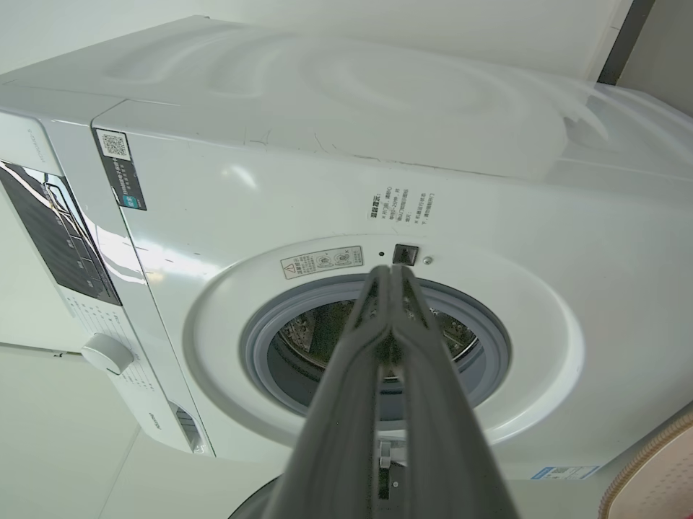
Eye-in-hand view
lens-to-surface at (x=524, y=121) distance: 37.3 centimeters.
estimated 3D distance, the surface at (x=288, y=63) to the surface at (x=530, y=107): 31.2 centimeters.
range to the surface at (x=530, y=107): 43.0 centimeters.
the surface at (x=59, y=385) distance from viewpoint: 146.0 centimeters.
the surface at (x=58, y=205) depth (from camera): 31.8 centimeters.
